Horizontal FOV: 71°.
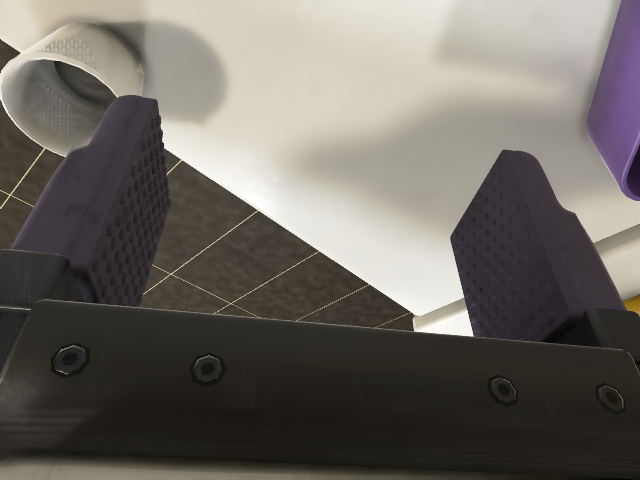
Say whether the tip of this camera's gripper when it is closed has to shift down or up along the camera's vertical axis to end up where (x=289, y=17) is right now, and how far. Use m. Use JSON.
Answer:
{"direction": "up", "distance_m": 0.085}

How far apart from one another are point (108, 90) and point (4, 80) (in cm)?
5.0

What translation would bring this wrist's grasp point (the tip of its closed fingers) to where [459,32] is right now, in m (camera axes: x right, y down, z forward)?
(0.064, -0.080, 0.082)

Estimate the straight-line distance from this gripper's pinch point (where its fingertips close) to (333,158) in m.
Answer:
0.144

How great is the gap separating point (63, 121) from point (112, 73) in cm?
5.0

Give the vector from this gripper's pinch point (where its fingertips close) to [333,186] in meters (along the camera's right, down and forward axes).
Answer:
(0.007, -0.016, 0.158)

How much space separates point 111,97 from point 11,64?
2.14 inches

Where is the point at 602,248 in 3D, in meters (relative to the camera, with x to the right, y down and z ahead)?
(0.219, 0.007, 0.349)

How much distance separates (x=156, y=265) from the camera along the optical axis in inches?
69.33

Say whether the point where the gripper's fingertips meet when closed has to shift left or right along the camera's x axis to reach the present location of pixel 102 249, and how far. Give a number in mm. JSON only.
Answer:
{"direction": "left", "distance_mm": 42}

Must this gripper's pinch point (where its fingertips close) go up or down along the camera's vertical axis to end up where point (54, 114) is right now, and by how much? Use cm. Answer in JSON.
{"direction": "up", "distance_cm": 4.3}

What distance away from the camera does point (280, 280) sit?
1.839 m

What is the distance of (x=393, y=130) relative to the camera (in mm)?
255

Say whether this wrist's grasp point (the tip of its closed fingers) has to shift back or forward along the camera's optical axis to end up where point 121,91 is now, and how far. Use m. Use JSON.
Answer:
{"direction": "forward", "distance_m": 0.063}

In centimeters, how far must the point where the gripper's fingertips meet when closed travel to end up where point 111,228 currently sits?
6.3

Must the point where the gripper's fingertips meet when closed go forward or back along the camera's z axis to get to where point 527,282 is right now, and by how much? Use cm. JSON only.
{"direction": "back", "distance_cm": 2.6}

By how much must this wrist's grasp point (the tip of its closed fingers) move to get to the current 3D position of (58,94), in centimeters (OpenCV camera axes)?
(-13.1, -5.4, 9.3)

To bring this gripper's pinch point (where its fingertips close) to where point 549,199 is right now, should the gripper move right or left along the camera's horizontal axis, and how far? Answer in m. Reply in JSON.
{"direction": "right", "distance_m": 0.054}

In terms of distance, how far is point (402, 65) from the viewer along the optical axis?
0.739ft

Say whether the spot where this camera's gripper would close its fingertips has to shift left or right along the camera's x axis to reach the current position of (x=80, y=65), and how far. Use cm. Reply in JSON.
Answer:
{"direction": "left", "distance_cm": 9.8}
